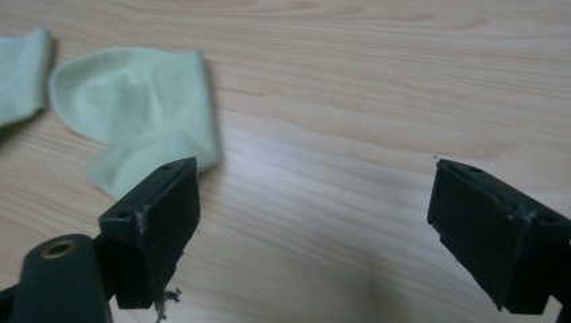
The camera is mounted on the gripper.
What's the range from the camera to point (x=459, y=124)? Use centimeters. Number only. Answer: 15.5
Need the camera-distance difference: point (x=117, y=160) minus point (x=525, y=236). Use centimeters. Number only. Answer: 11.0
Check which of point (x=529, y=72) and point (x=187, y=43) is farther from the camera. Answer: point (x=187, y=43)
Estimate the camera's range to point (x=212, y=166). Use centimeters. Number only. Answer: 16.1
